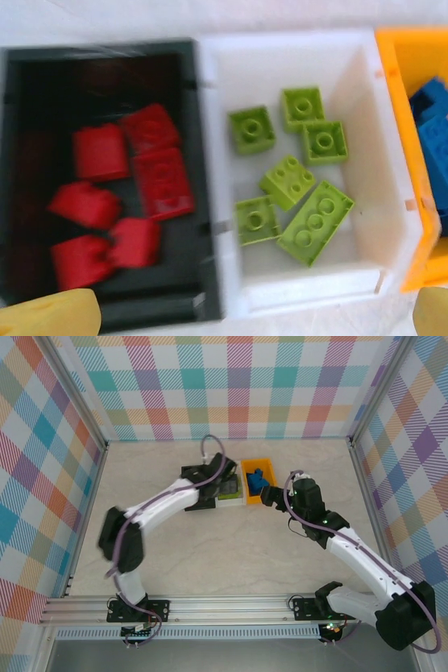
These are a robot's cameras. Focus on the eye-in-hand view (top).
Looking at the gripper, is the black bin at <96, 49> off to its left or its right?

Left

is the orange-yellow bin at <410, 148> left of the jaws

No

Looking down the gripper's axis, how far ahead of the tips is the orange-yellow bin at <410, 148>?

About 11.9 centimetres

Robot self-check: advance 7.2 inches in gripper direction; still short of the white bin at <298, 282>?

No

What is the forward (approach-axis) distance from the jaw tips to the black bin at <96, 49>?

About 14.6 centimetres

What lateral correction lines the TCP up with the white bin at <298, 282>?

2.9 centimetres to the right

